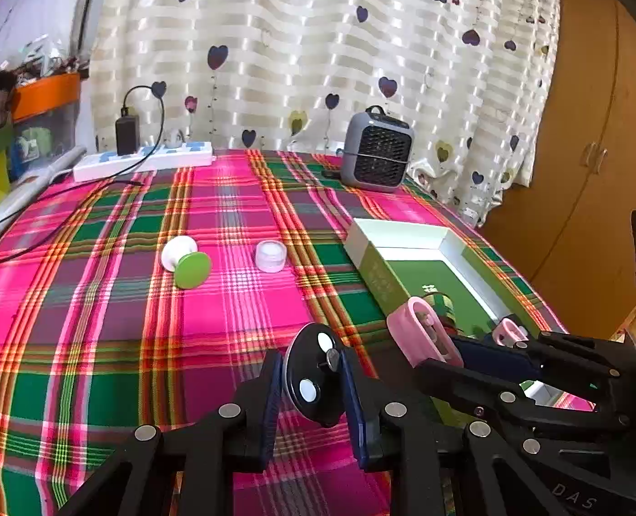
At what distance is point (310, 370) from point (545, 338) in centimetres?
13.7

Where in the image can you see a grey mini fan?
(376, 151)

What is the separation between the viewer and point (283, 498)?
103 mm

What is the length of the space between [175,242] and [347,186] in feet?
1.08

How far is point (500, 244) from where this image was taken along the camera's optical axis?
97.3 cm

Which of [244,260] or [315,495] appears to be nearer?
[315,495]

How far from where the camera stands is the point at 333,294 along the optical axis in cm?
23.9

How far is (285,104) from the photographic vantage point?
64.1cm

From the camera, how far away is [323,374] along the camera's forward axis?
109mm

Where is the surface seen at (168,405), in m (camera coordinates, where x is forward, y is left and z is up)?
(0.130, 0.088, -0.085)

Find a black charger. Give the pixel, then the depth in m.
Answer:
(146,157), 0.375 m

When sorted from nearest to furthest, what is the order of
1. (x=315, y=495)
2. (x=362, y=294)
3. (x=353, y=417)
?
(x=353, y=417), (x=315, y=495), (x=362, y=294)

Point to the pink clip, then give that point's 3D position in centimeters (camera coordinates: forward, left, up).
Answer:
[419, 334], at (12.4, -4.9, -3.6)

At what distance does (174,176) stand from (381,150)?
12.85 inches

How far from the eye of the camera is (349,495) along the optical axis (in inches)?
4.32

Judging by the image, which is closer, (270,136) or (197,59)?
(197,59)

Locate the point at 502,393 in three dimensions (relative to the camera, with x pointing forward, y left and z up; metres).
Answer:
(0.085, -0.075, -0.052)

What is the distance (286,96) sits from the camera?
0.63 metres

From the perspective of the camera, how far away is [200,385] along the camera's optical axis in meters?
0.15

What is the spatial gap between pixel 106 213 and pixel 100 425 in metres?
0.26

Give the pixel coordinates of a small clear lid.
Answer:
[271,256]
